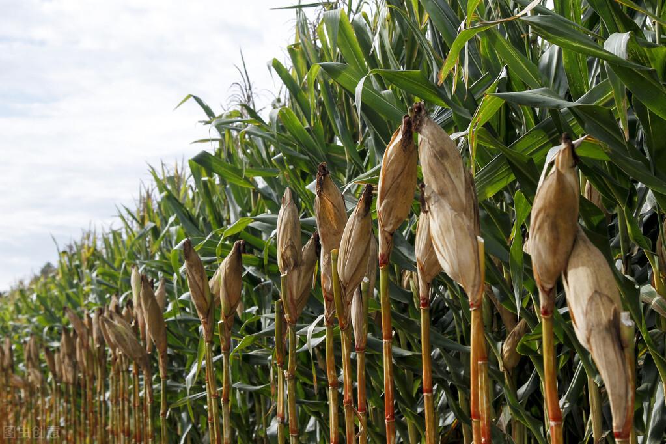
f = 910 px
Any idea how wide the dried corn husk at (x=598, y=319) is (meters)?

0.06 metres

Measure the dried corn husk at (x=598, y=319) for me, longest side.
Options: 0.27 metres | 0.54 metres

0.27 metres

